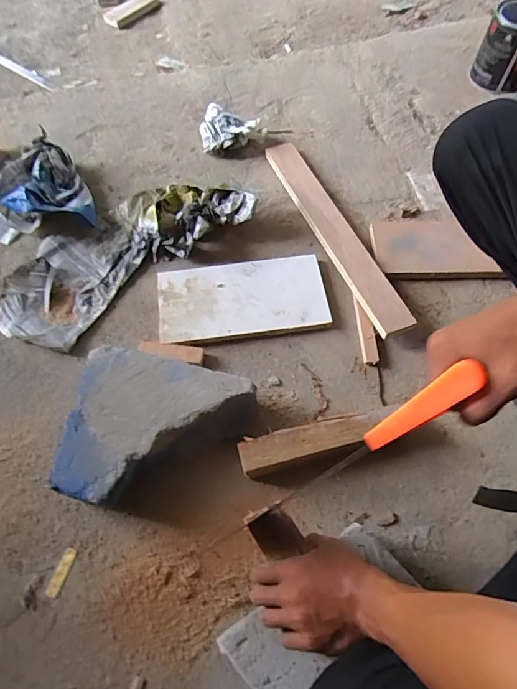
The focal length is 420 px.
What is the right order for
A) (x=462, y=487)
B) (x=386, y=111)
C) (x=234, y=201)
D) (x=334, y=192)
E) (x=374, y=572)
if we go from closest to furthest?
(x=374, y=572)
(x=462, y=487)
(x=234, y=201)
(x=334, y=192)
(x=386, y=111)

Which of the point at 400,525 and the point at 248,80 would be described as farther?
the point at 248,80

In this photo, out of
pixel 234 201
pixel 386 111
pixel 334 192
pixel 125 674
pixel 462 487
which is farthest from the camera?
pixel 386 111

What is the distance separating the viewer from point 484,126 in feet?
1.50

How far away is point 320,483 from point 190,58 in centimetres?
104.2

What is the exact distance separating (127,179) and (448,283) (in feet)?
2.03

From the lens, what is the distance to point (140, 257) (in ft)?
2.42

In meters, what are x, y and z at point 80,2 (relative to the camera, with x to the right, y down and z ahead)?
(-0.459, -0.879, 1.152)

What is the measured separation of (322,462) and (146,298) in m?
0.39

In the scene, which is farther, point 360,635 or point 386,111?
point 386,111

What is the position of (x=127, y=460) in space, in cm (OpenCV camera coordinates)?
(-16.1, 14.5, 51.8)

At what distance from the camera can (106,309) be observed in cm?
70.0

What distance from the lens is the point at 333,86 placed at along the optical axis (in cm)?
97.3

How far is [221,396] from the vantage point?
0.56 metres

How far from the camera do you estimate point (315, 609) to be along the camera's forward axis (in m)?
0.38

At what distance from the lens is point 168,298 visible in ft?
2.27

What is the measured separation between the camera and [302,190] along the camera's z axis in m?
0.80

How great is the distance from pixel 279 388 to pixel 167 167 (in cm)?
50.5

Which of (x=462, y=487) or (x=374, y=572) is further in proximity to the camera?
(x=462, y=487)

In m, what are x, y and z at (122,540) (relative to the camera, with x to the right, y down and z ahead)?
(-0.176, 0.255, 0.539)

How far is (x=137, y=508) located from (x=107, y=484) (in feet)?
0.24

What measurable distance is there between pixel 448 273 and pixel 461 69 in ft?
2.04

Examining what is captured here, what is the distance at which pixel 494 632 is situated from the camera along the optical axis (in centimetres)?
19.2
